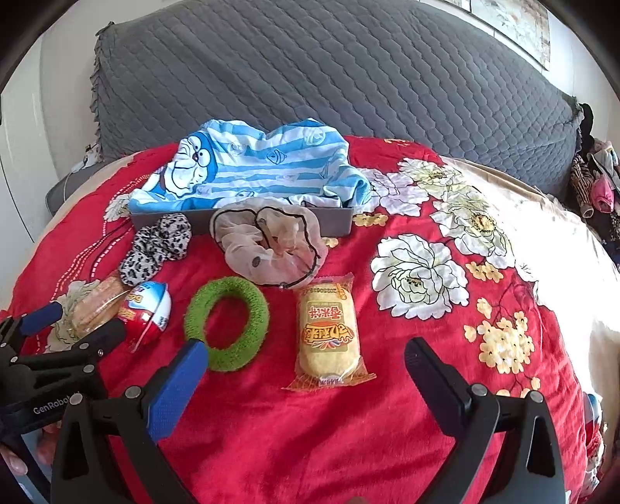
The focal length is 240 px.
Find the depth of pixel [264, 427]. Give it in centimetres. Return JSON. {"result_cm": 12.7}
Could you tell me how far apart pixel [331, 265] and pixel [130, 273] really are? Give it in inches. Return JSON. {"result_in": 8.3}
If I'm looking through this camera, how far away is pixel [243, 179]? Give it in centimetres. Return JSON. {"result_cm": 36.3}
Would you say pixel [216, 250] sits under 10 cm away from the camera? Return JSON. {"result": false}
